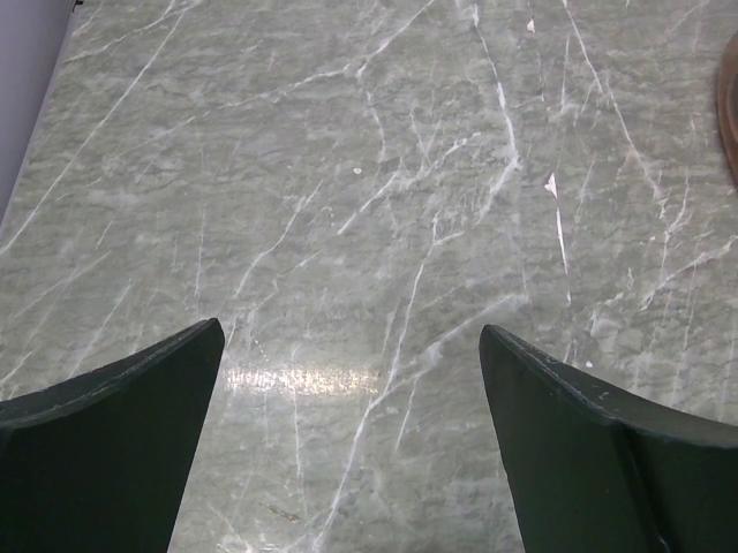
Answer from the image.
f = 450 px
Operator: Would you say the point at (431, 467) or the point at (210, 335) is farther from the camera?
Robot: the point at (431, 467)
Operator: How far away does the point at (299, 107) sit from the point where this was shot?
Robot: 44.7 cm
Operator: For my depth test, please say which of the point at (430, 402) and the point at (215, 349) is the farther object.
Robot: the point at (430, 402)
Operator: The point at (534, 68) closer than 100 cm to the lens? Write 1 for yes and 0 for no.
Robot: 1
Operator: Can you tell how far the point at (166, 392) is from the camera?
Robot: 11.0 cm
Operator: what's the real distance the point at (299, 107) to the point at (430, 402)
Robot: 30.7 cm
